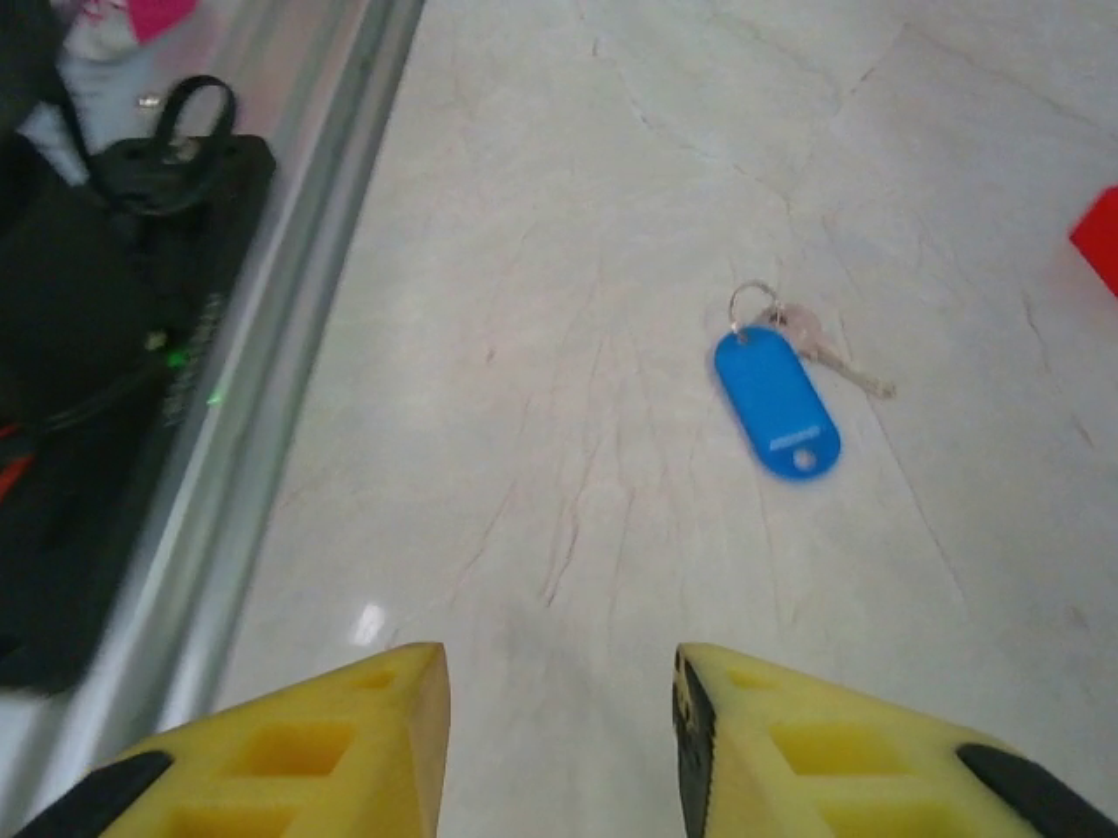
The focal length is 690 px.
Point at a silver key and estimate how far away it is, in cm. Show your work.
Location: (790, 318)
Opposite edges: (770, 307), (891, 396)
Apparent size = √((891 - 770)² + (396 - 307)²) = 150 px
True size ≈ 4.2 cm
Depth = focal length × true size / apparent size = 690 × 4.2 / 150 = 19.3 cm
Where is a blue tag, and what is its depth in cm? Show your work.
Location: (778, 405)
Opposite edges: (741, 332), (813, 475)
Apparent size = √((813 - 741)² + (475 - 332)²) = 160 px
True size ≈ 4.5 cm
Depth = focal length × true size / apparent size = 690 × 4.5 / 160 = 19.4 cm
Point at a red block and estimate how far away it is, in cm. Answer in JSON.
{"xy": [1096, 234], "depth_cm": 19.8}
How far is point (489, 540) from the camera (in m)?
0.177
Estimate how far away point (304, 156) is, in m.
0.258
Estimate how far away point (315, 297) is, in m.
0.224
